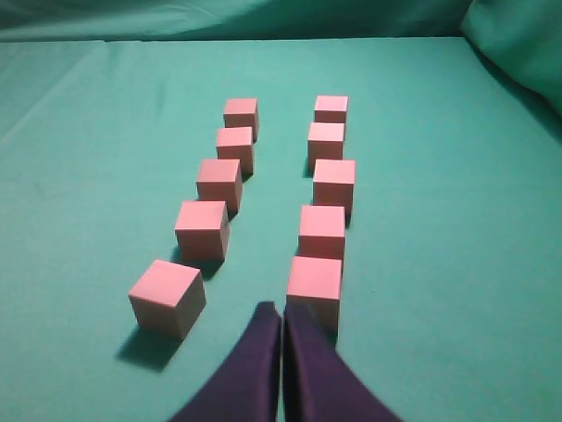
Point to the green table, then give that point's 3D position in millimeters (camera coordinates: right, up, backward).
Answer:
(447, 271), at (109, -39, -299)

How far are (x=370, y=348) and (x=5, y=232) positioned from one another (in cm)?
27.7

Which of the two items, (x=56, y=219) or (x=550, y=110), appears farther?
(x=550, y=110)

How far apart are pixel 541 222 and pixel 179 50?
19.62 inches

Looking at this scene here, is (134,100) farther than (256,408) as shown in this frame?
Yes

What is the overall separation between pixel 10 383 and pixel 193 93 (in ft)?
1.172

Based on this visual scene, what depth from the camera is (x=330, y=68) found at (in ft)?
1.858

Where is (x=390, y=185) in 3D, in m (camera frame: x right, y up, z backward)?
(0.090, 0.021, -0.375)

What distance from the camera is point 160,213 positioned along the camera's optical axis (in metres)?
0.351

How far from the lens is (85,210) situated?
0.358 meters

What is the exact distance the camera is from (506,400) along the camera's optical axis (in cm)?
23.3

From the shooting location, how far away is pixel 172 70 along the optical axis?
57.6cm

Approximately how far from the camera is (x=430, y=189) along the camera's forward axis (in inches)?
14.53

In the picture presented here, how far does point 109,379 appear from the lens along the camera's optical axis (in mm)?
248

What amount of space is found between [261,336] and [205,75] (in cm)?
50.7

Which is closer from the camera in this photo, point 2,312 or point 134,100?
point 2,312

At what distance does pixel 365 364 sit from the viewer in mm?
249

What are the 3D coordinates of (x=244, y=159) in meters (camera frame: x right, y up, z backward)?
(-0.031, 0.043, -0.384)
